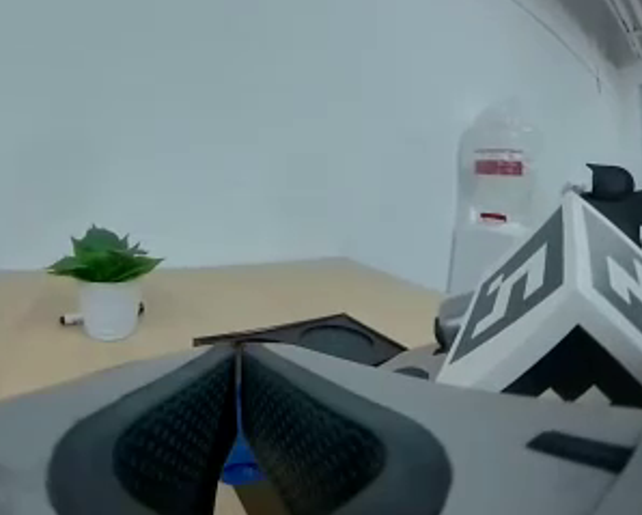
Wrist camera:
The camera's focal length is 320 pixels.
Query: What depth would a depth sensor at the camera report for the point at (61, 231)? Answer in a sentence.
Result: From the lens, the point at (61, 231) is about 591 millimetres away.
Query: Which one's nearer, the point at (42, 145) or the point at (401, 227)? Answer in a sentence.
Result: Between the point at (401, 227) and the point at (42, 145), the nearer to the camera turns out to be the point at (42, 145).
Query: Find the depth of the point at (128, 147). Answer in a sentence.
Result: From where the picture was taken, the point at (128, 147) is about 631 millimetres away.
Query: How much is the distance from the point at (505, 72) to the point at (401, 227)? Answer in a sentence.
Result: As the crow flies, the point at (505, 72) to the point at (401, 227) is 1073 millimetres.
Query: how much further is the point at (513, 52) than the point at (205, 179) from the cam
Answer in a sentence.
Result: From the viewpoint, the point at (513, 52) is farther than the point at (205, 179) by approximately 743 millimetres.
Query: Find the depth of the point at (505, 72). Answer in a sentence.
Result: From where the picture was taken, the point at (505, 72) is about 1457 millimetres away.
